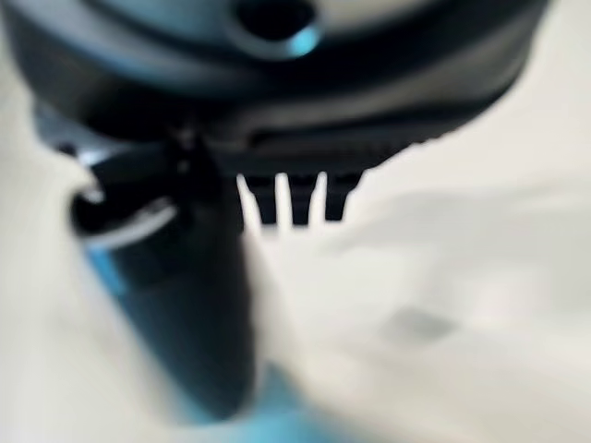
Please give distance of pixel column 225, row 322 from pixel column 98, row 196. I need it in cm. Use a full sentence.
The real-world distance between pixel column 225, row 322 and pixel column 98, row 196 is approximately 4.2 cm.

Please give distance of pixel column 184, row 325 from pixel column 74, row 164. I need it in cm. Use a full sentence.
The real-world distance between pixel column 184, row 325 and pixel column 74, row 164 is approximately 55.2 cm.

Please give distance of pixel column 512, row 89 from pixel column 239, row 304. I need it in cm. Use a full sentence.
The real-world distance between pixel column 512, row 89 and pixel column 239, row 304 is approximately 28.2 cm.

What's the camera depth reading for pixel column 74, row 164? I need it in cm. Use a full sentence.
The range from the camera to pixel column 74, row 164 is 47.3 cm.

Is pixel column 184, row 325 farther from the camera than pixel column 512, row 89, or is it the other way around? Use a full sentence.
Of pixel column 184, row 325 and pixel column 512, row 89, the one farther from the camera is pixel column 512, row 89.

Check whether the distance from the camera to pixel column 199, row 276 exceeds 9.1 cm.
no

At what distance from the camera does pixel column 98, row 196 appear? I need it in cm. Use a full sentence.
The depth of pixel column 98, row 196 is 6.0 cm.

